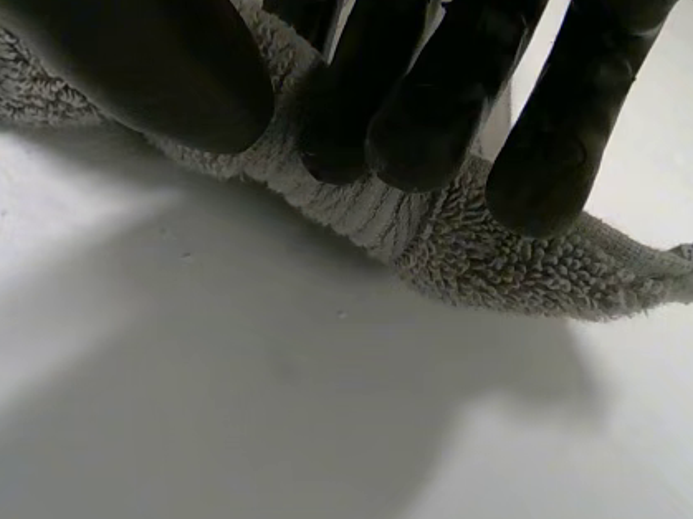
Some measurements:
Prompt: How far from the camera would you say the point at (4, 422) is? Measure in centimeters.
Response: 10.8

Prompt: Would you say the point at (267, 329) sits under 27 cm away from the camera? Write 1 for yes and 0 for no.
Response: 1

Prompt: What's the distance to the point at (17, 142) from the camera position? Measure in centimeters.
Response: 14.4

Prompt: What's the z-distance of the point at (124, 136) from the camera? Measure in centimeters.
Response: 15.7

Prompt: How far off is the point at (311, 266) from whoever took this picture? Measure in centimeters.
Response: 15.9

